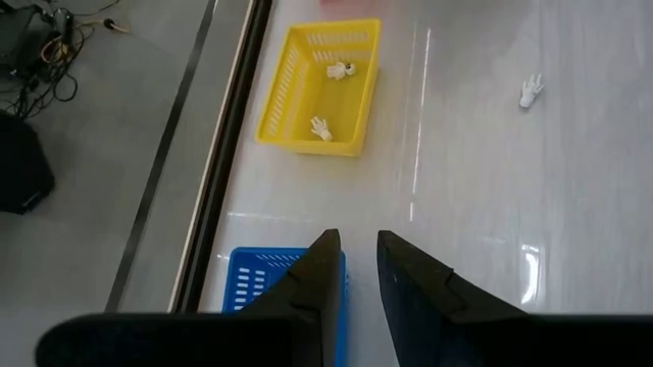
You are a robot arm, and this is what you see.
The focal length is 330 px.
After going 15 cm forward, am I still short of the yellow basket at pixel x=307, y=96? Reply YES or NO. YES.
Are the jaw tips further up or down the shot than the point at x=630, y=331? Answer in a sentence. In the shot, the jaw tips appear further up.
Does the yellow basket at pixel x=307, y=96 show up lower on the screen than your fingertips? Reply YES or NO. NO.
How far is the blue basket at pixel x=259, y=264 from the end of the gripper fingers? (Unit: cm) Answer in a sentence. The gap between the jaw tips and the blue basket at pixel x=259, y=264 is about 24.5 cm.
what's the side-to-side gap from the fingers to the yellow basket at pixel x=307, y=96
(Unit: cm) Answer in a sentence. The left/right gap between the gripper fingers and the yellow basket at pixel x=307, y=96 measures 3.8 cm left.
